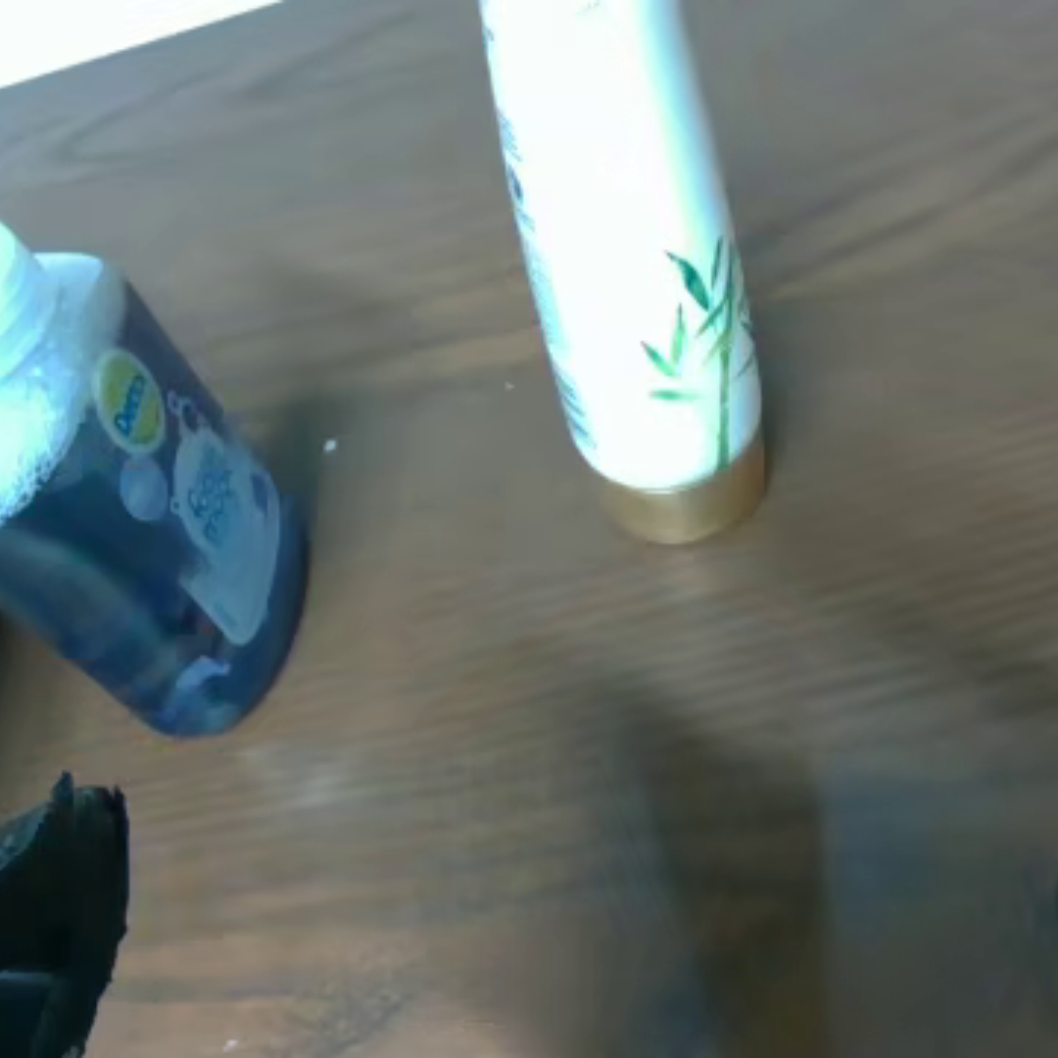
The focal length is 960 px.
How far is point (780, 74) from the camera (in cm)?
37.4
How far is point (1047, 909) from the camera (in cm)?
18.3
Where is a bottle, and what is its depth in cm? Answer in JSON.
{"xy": [615, 189], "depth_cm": 17.2}
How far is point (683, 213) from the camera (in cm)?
18.0
